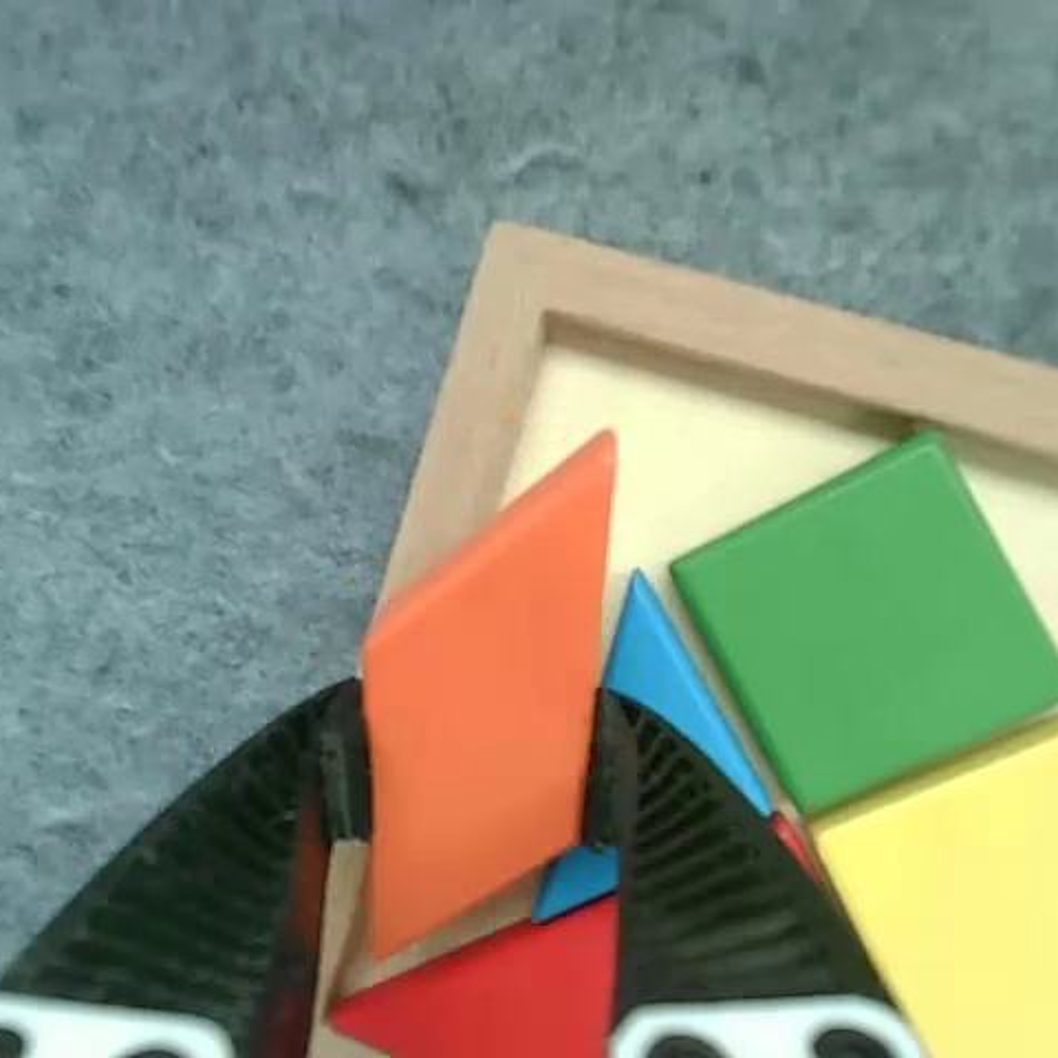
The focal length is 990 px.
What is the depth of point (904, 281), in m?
0.13
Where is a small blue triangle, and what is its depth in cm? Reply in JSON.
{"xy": [649, 662], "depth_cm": 12.6}
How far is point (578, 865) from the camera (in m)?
0.13
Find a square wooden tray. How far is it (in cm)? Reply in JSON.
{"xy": [741, 395], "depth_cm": 12.8}
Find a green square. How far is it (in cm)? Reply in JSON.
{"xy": [865, 616], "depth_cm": 11.8}
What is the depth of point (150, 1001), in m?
0.08
